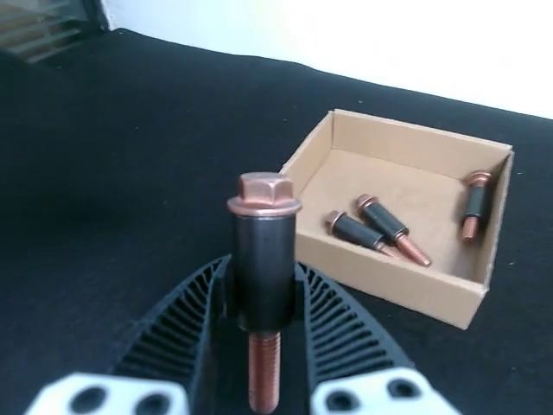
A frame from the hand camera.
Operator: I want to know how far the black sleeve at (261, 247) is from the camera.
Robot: The black sleeve at (261, 247) sits about 4.6 in away.
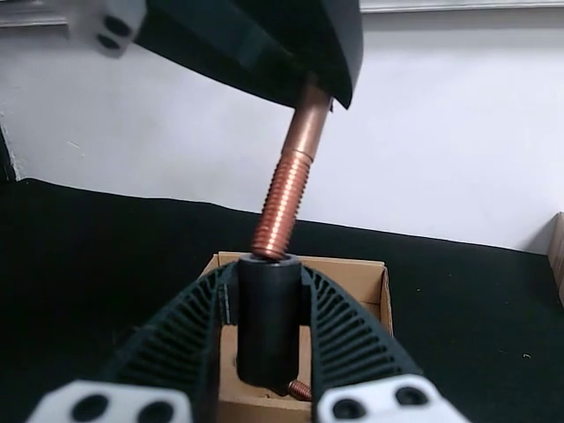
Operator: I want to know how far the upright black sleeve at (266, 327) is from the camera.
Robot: The upright black sleeve at (266, 327) sits about 4.8 in away.
